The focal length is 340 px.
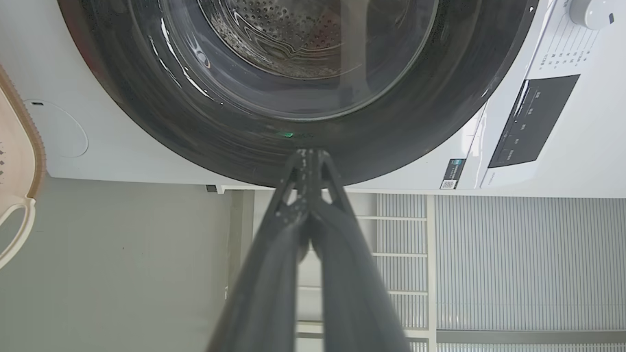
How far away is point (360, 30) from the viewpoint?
415 mm

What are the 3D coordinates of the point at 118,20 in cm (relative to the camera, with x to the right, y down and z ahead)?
(-22.3, -17.8, 36.1)

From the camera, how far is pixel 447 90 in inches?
15.30

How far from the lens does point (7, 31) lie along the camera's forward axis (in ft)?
1.390

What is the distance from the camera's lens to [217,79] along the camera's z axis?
44.0cm

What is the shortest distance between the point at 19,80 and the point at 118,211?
45.9 cm

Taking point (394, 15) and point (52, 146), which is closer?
point (394, 15)

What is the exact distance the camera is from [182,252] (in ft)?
3.993

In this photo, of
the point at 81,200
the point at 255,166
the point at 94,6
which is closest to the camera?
the point at 94,6

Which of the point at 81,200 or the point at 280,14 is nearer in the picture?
the point at 280,14

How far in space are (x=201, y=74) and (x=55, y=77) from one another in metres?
0.235

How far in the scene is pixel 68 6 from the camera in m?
0.349

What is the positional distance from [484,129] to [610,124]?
8.73 inches

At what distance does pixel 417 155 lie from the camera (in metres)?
0.444

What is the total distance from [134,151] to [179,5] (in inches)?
10.56

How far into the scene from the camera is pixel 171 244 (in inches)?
45.22

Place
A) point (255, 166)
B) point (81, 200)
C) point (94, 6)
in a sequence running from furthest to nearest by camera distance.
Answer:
1. point (81, 200)
2. point (255, 166)
3. point (94, 6)

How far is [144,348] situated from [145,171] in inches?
27.49

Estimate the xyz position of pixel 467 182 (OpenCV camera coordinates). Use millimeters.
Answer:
(255, 10, 553)

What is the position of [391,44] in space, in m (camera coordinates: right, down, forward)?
(0.100, -0.167, 0.407)

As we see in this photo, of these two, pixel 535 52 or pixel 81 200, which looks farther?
pixel 81 200

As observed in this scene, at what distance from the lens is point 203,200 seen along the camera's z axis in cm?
138.7

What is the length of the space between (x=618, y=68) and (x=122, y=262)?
1.103 m
